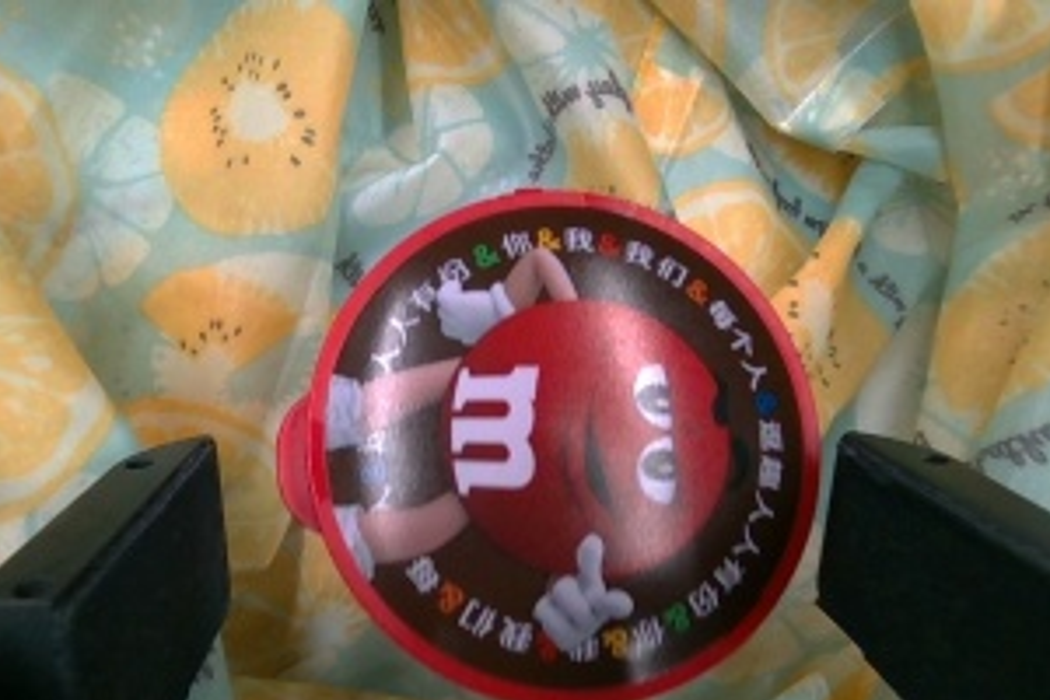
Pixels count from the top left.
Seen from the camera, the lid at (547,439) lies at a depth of 8.9 cm.
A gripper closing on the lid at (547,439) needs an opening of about 6.3 cm.
